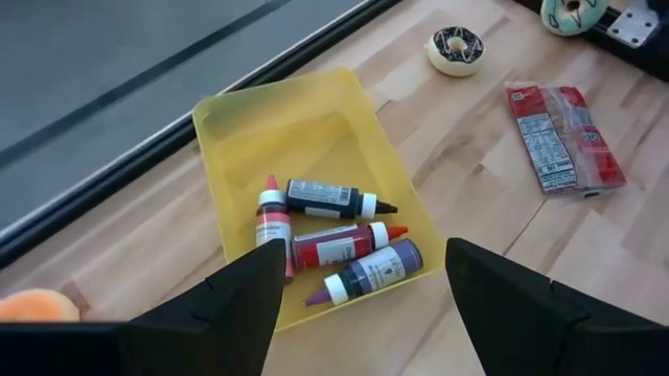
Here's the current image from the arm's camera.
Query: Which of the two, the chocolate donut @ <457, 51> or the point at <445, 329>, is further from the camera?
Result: the chocolate donut @ <457, 51>
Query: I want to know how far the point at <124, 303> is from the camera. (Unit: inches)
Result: 13.0 inches
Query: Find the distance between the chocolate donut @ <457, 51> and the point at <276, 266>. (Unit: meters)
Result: 0.480 meters
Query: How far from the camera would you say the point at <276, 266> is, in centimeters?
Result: 9.2 centimeters
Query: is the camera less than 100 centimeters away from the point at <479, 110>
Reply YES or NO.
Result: YES
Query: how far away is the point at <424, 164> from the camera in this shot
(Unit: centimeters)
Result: 42.1 centimeters
